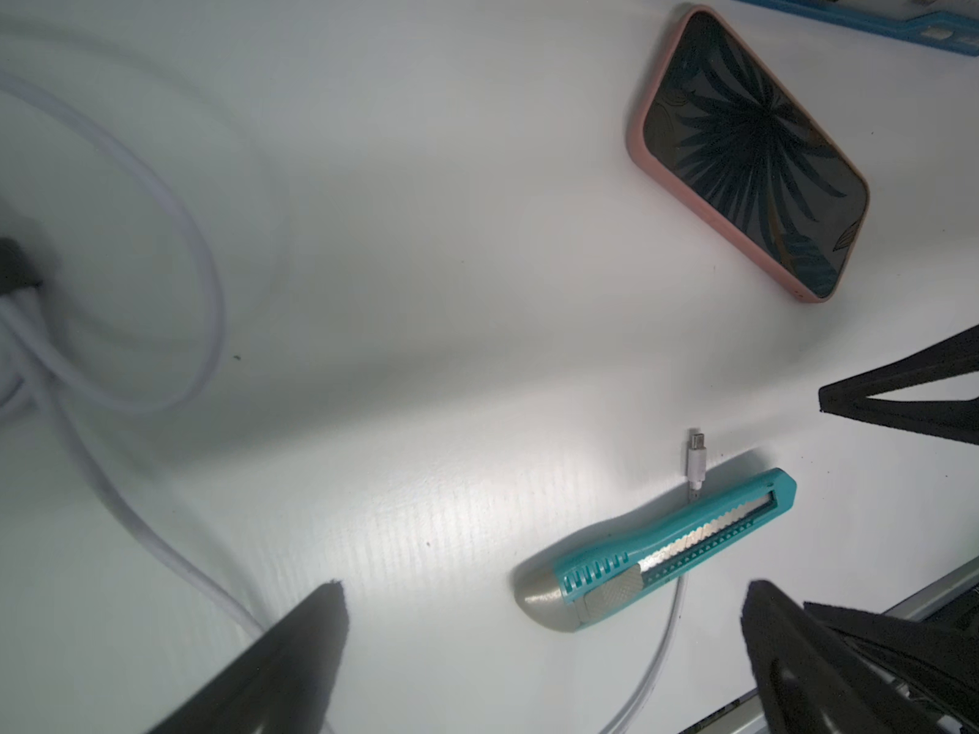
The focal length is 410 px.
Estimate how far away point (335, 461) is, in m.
0.159
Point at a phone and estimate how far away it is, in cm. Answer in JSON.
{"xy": [721, 139], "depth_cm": 19.7}
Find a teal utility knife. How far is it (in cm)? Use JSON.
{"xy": [599, 579], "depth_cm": 19.1}
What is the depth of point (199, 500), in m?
0.145
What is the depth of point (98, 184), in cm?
12.9
